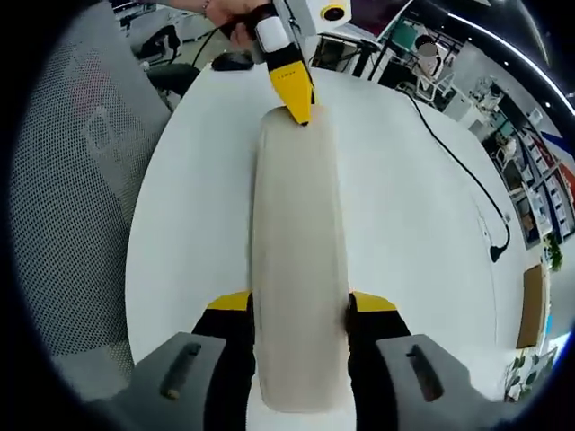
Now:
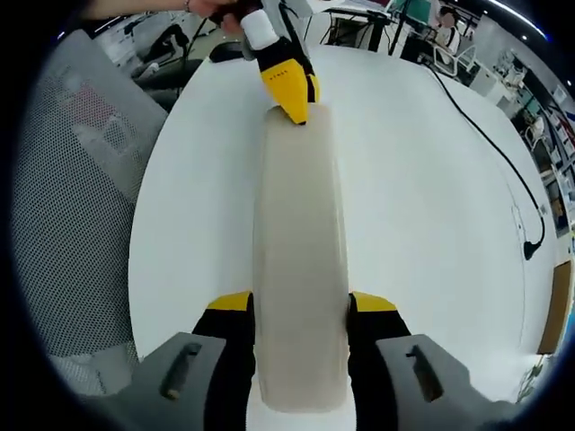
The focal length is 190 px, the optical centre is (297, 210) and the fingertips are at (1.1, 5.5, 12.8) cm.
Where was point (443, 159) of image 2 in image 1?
[417, 176]
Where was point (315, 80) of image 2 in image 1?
[314, 90]
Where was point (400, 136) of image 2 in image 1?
[381, 154]
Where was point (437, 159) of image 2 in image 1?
[412, 175]
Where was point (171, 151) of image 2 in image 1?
[175, 151]
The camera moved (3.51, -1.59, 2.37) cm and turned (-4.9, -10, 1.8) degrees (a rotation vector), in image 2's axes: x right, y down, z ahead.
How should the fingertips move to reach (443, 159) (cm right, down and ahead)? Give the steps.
In image 1: (417, 176)
Lens distortion: too large to triangulate
Estimated depth ≈ 19.5 cm
Right of the camera ≈ 19.8 cm
Down from the camera ≈ -6.9 cm
From the fingertips = (right, down, depth) - fingertips = (19.8, -6.9, 19.5) - (1.1, 5.5, 12.8) = (18.7, -12.4, 6.7) cm
Between the fingers? no
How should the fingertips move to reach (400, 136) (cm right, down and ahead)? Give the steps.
In image 1: (381, 154)
Lens distortion: too large to triangulate
Estimated depth ≈ 20.4 cm
Right of the camera ≈ 13.2 cm
Down from the camera ≈ -9.5 cm
From the fingertips = (right, down, depth) - fingertips = (13.2, -9.5, 20.4) - (1.1, 5.5, 12.8) = (12.1, -15.0, 7.6) cm
Between the fingers? no
